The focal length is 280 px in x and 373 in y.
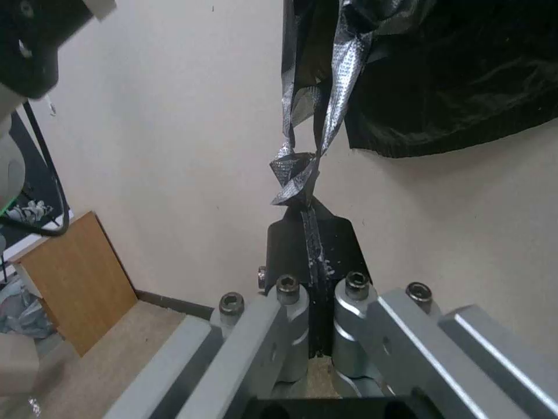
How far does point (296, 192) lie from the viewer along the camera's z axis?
14.8cm

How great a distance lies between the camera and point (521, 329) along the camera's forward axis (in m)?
0.426

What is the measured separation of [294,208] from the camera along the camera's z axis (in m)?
0.152

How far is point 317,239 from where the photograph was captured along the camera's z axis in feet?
0.435

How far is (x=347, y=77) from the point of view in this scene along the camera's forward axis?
0.137 metres
